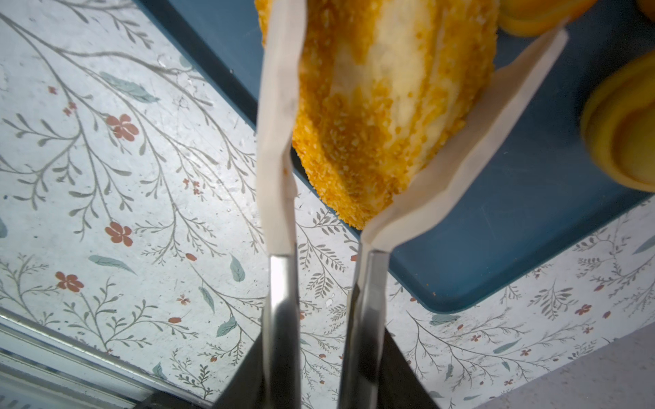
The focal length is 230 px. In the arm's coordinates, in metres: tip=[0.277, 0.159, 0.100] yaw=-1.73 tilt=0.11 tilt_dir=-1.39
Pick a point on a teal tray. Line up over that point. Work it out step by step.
Teal tray: pixel (513, 229)
Going straight down, the gripper lands at: (311, 219)
Offset right in the image ≈ 0.168 m
Offset up in the image ≈ -0.017 m
Image right, in the arm's axes = (cos(yaw), sin(yaw)) = (cos(-1.73), sin(-1.73)) = (-0.159, -0.987)
Image up, in the arm's axes = (-sin(yaw), cos(yaw)) = (0.987, -0.159)
Move = offset right · image right + offset up · image up = 0.168 · (-0.159, -0.987) + (-0.017) · (0.987, -0.159) = (-0.043, -0.163) m
Goal = tip + move = (0.277, 0.159) + (-0.043, -0.163) = (0.234, -0.004) m
Length of the move = √((-0.043)² + (-0.163)²) = 0.169 m
Lined up before moving (within 0.02 m)? 0.169 ≥ 0.02, so no
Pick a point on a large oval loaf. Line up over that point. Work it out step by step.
Large oval loaf: pixel (375, 106)
Going straight down, the gripper lands at: (311, 219)
Offset right in the image ≈ 0.021 m
Offset up in the image ≈ 0.079 m
Image right, in the arm's axes = (cos(yaw), sin(yaw)) = (cos(-1.73), sin(-1.73)) = (-0.159, -0.987)
Image up, in the arm's axes = (-sin(yaw), cos(yaw)) = (0.987, -0.159)
Move = offset right · image right + offset up · image up = 0.021 · (-0.159, -0.987) + 0.079 · (0.987, -0.159) = (0.075, -0.033) m
Goal = tip + move = (0.277, 0.159) + (0.075, -0.033) = (0.352, 0.126) m
Length of the move = √(0.075² + (-0.033)²) = 0.082 m
Lined up before moving (within 0.02 m)? 0.082 ≥ 0.02, so no
